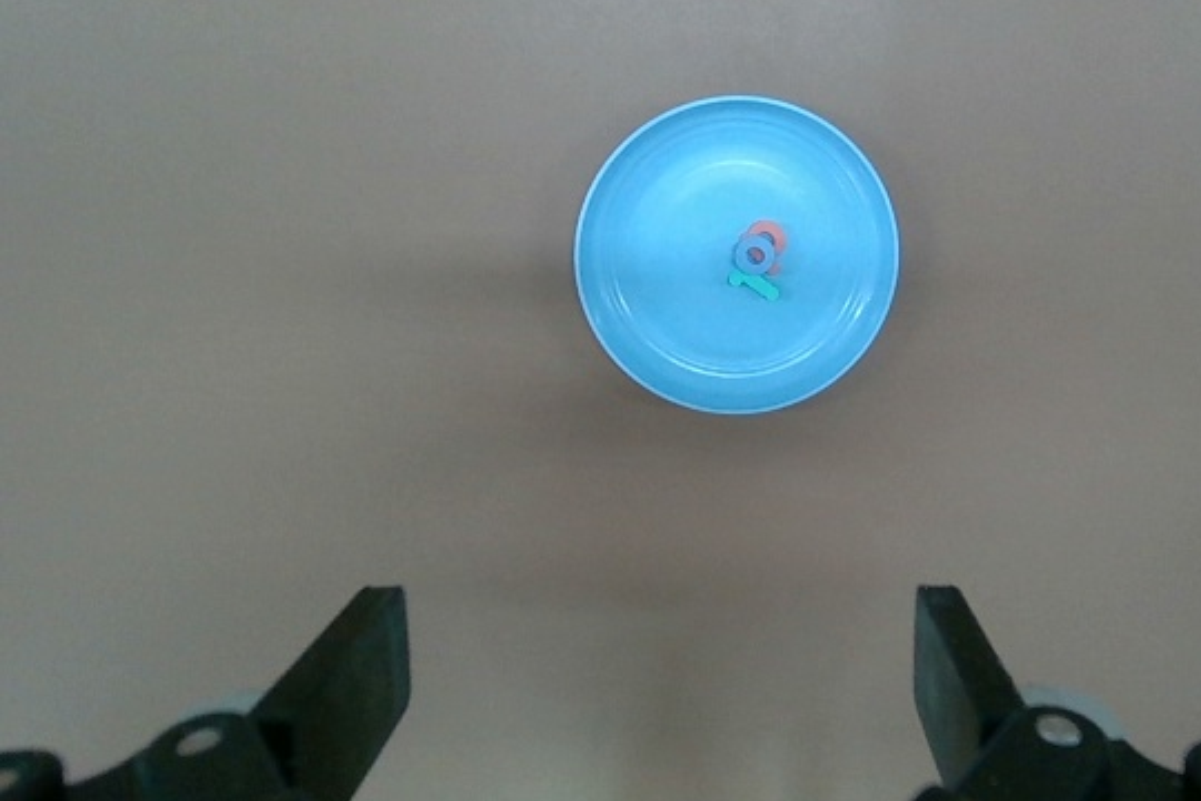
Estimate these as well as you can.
> narrower than 44 cm, the blue plate? (Y/N)
Y
> How far does the camera sit from the blue plate?
That's 54.4 cm.
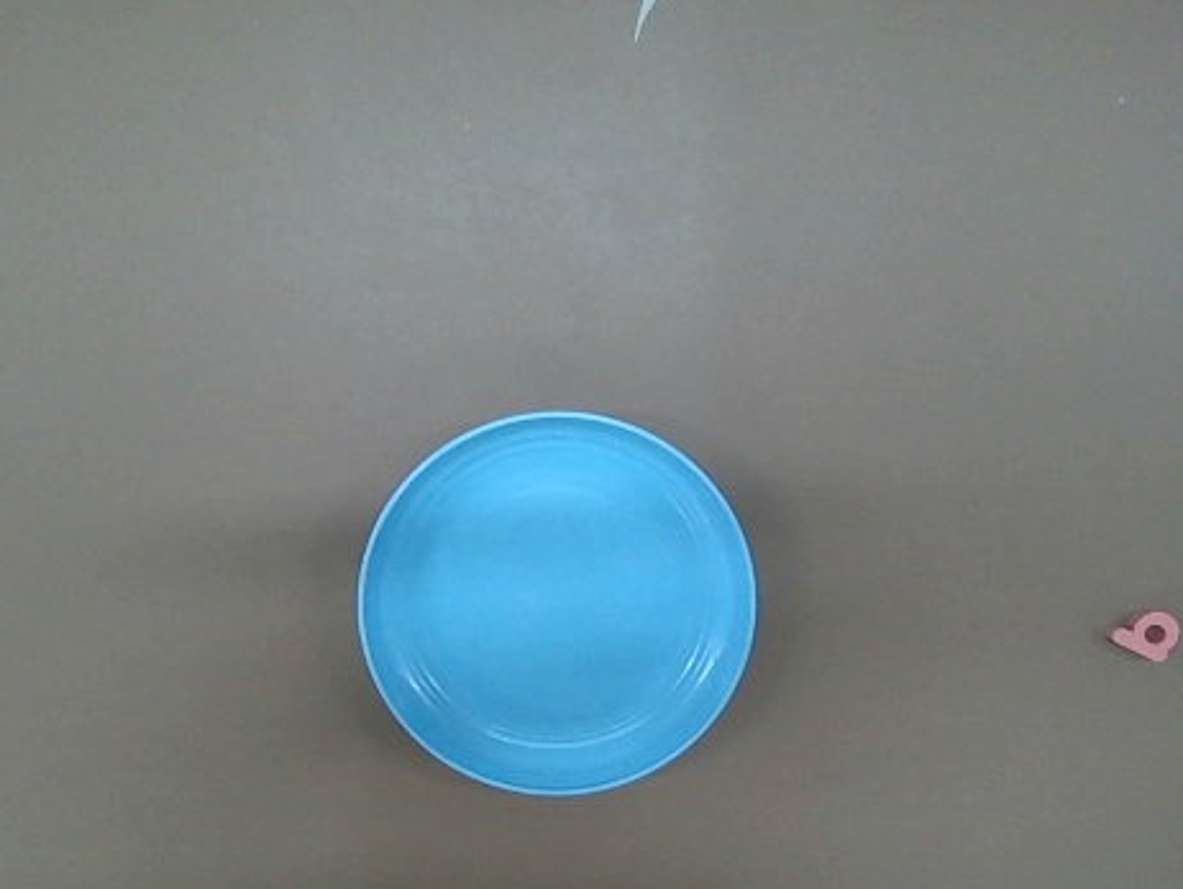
> How far does the camera sit from the blue plate?
That's 51.1 cm.
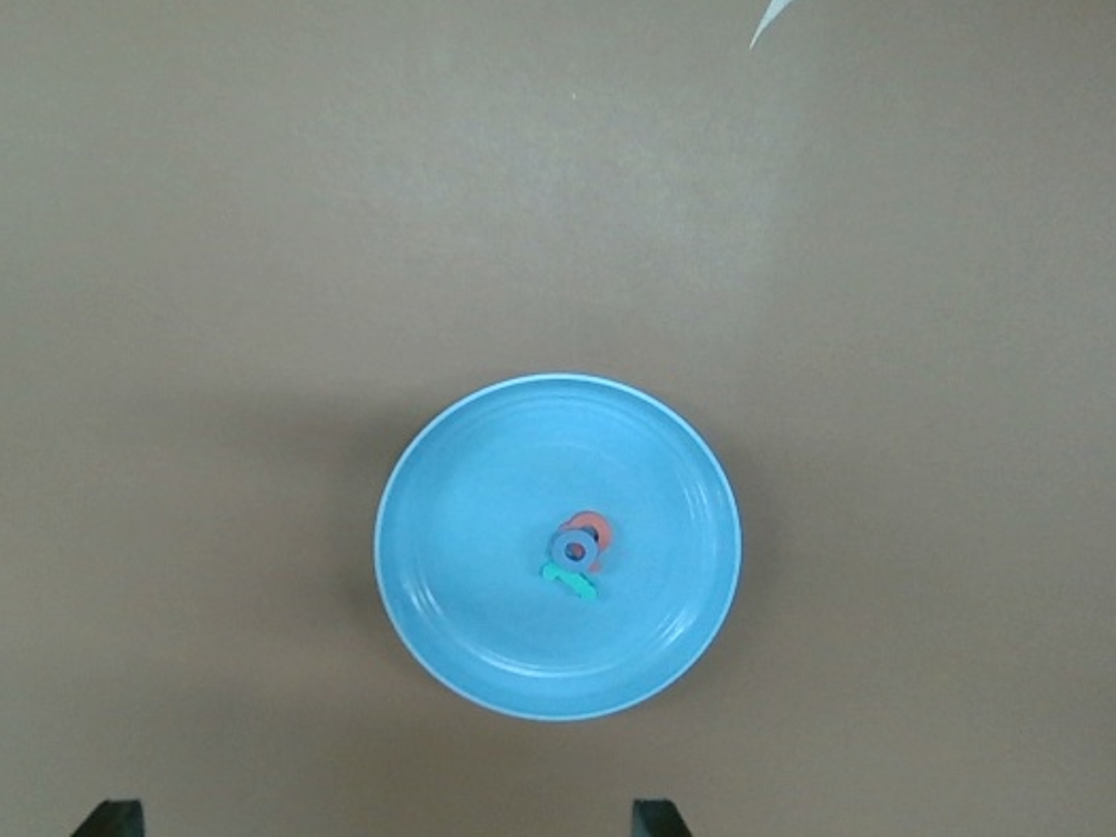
> How far does the camera sit from the blue plate?
That's 48.3 cm.
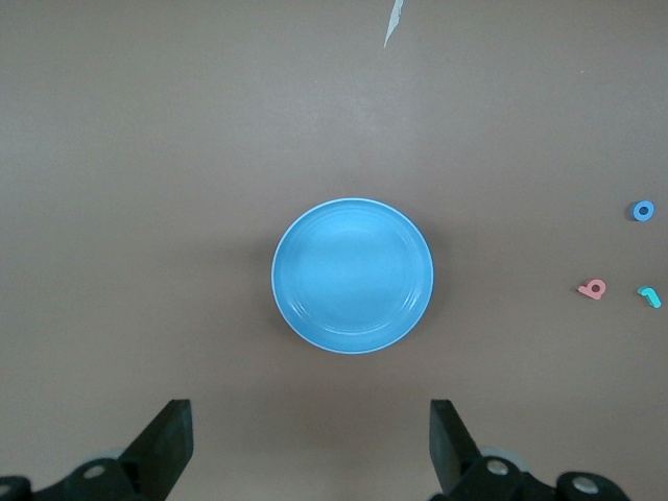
> How far does the camera sit from the blue plate?
That's 51.2 cm.
